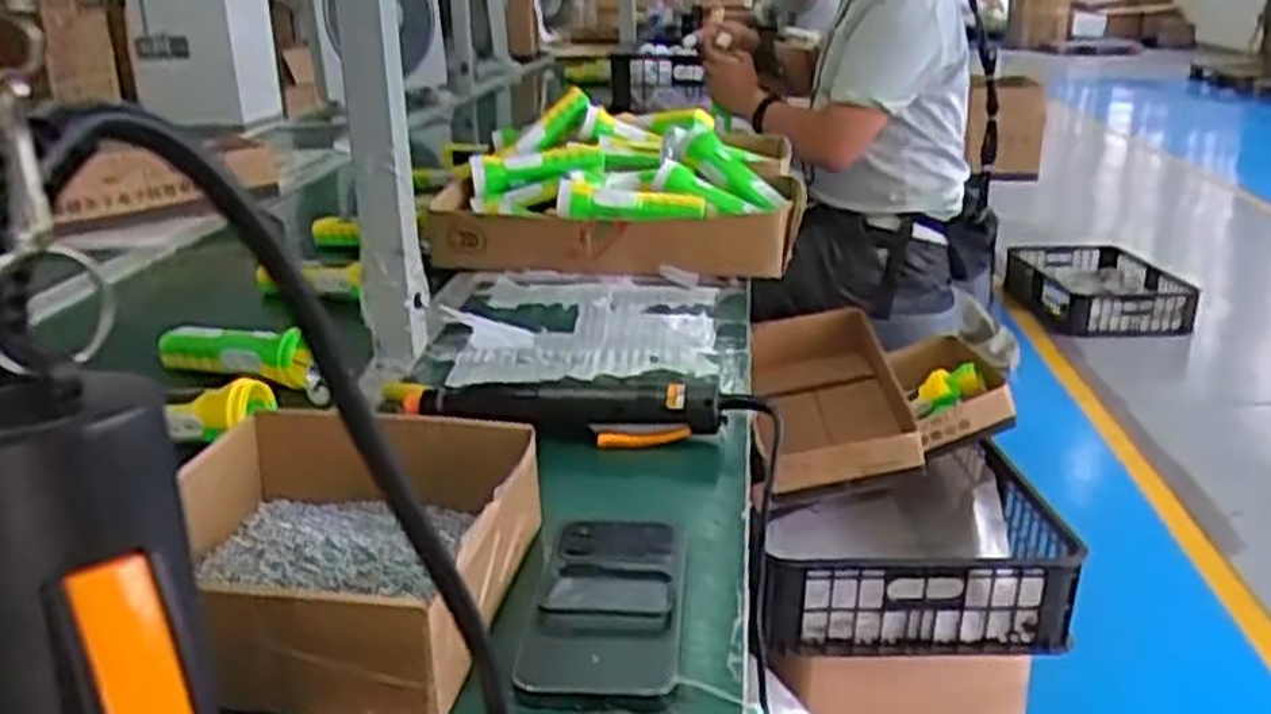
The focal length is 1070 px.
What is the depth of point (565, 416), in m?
0.765
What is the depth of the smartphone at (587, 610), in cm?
57.8
